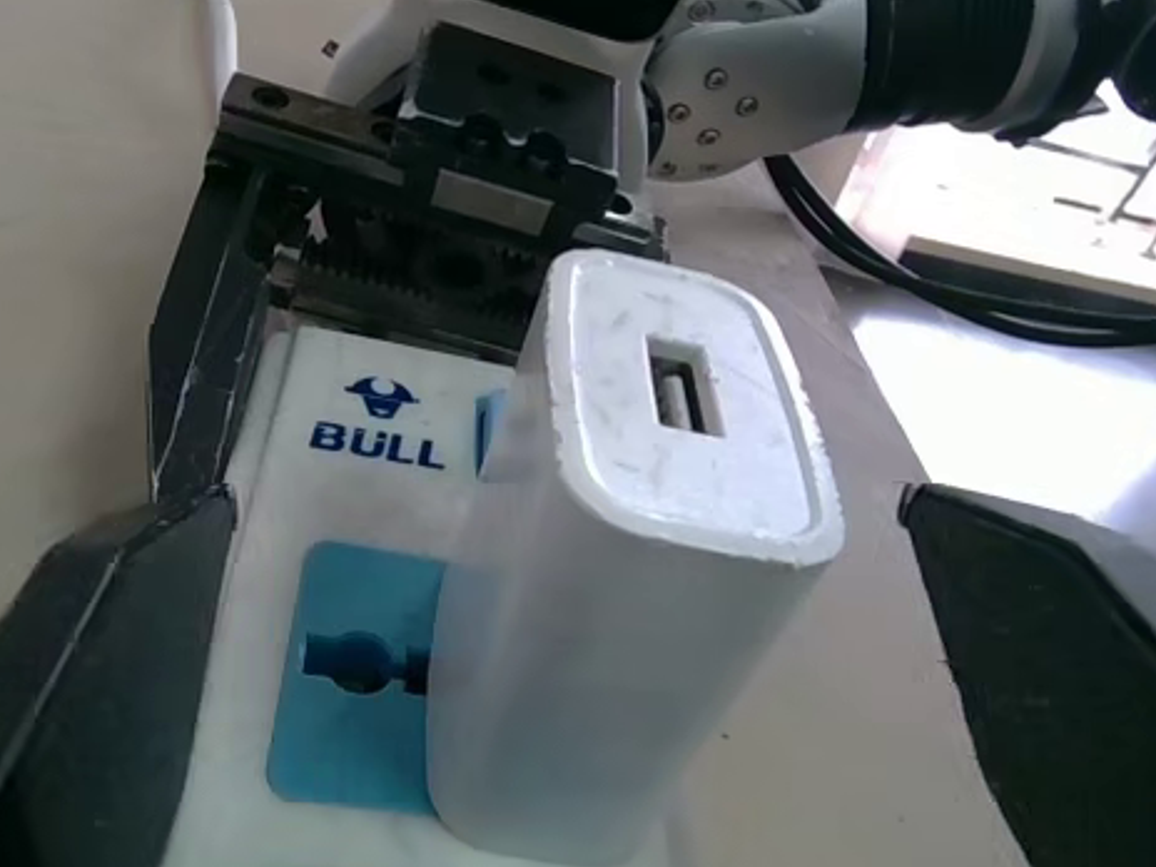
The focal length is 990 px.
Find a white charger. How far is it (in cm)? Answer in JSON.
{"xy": [636, 541], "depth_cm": 7.9}
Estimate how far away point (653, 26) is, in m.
0.159
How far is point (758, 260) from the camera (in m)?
0.279
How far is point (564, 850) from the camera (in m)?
0.105
